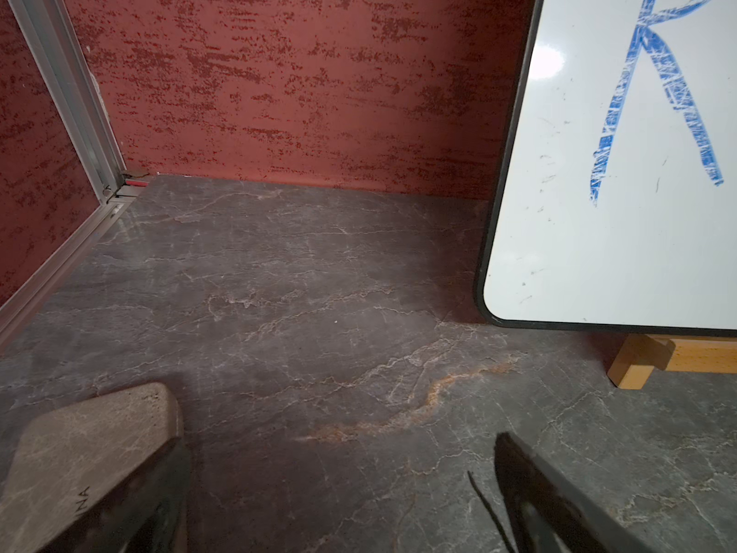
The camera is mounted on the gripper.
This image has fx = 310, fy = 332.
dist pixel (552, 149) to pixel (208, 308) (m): 0.258
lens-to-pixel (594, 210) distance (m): 0.197
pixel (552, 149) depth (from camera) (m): 0.182
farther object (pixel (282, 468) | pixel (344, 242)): pixel (344, 242)
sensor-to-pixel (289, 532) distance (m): 0.157
